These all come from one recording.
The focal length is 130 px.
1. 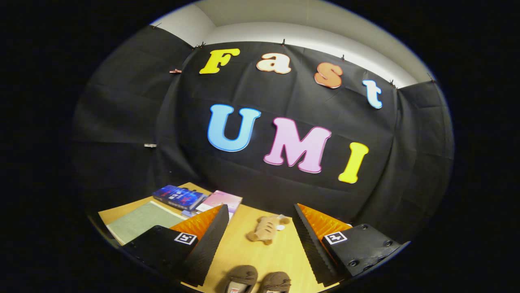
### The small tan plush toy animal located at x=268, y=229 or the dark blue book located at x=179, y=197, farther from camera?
the dark blue book

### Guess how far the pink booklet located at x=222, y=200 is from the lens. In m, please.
approximately 0.614 m

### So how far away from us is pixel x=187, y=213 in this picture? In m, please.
approximately 0.482 m

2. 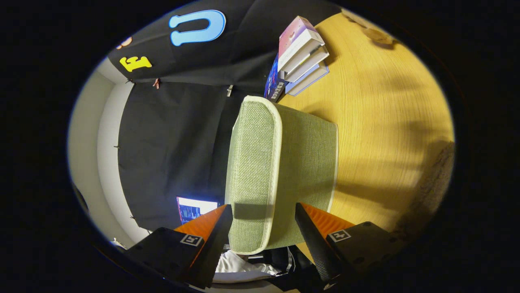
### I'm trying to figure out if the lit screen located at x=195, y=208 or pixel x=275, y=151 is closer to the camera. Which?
pixel x=275, y=151

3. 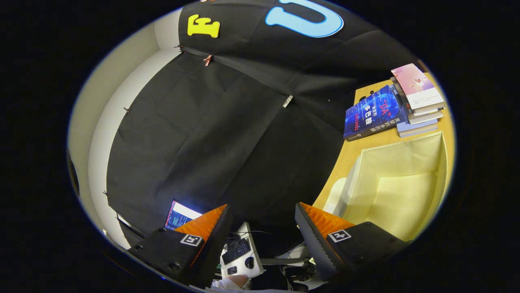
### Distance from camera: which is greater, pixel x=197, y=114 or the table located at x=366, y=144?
pixel x=197, y=114

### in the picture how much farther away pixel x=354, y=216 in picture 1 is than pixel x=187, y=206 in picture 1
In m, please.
approximately 0.250 m

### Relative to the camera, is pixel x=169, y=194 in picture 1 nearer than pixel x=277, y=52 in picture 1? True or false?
true

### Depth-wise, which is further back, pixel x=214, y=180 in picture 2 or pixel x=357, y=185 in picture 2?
pixel x=214, y=180 in picture 2

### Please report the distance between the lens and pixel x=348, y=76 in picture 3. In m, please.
approximately 0.532 m

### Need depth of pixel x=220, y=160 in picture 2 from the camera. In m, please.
approximately 0.997 m

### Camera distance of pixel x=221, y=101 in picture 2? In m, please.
approximately 0.952 m

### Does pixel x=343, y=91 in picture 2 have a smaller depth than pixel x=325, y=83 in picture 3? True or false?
true

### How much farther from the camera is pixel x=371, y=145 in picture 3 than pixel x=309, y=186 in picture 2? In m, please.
0.176 m

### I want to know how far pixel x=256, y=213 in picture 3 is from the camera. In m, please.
approximately 0.828 m

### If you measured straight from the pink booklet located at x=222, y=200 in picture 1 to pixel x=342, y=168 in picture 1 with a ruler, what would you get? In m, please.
approximately 0.747 m

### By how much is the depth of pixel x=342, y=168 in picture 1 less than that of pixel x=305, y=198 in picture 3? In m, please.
0.147 m

